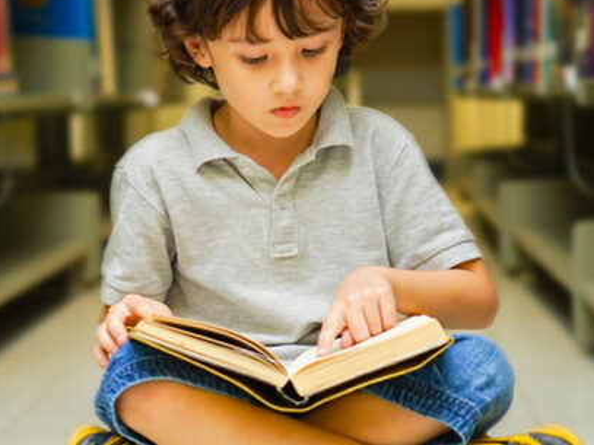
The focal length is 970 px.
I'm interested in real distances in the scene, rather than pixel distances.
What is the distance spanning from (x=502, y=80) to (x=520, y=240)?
0.52 metres

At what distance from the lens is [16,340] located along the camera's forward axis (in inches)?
72.2

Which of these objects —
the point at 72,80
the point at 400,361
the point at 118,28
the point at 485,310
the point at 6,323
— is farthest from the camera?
the point at 118,28

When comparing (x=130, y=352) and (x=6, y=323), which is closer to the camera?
(x=130, y=352)

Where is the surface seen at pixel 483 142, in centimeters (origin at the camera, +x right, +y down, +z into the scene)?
(86, -37, 459)

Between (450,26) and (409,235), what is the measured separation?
10.5 feet

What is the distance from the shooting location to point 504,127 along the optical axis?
4575 mm

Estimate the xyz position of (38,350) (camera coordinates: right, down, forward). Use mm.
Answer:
(-470, 235, 1750)

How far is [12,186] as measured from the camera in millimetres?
2768

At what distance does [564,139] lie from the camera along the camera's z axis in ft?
10.8

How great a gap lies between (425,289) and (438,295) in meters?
0.01

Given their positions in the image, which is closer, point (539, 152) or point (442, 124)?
point (539, 152)

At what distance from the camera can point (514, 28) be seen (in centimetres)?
260

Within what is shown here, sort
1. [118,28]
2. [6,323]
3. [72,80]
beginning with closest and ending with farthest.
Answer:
[6,323]
[72,80]
[118,28]

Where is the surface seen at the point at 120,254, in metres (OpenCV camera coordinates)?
(-0.16, 0.03, 0.85)

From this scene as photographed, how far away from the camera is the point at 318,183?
2.82 feet

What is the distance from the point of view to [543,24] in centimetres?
218

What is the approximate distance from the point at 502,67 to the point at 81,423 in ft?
6.20

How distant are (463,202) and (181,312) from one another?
2.97m

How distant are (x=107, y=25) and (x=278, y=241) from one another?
78.5 inches

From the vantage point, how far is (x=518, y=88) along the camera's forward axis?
92.5 inches

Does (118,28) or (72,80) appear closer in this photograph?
(72,80)

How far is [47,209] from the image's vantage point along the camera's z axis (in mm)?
2416
